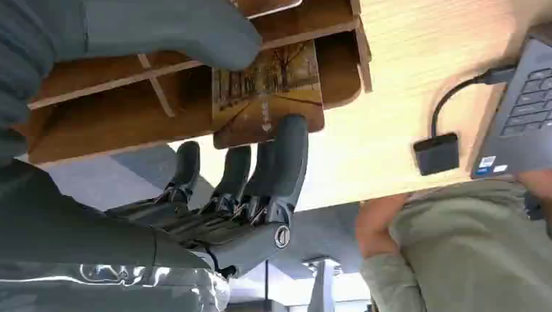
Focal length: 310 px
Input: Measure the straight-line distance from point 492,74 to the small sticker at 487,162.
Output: 6.8 inches
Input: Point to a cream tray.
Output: not in frame
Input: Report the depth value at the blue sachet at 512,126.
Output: can't see any blue sachet
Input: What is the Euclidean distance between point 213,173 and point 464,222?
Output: 24.1 inches
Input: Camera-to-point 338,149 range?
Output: 16.0 inches
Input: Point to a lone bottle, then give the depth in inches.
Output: lone bottle not visible
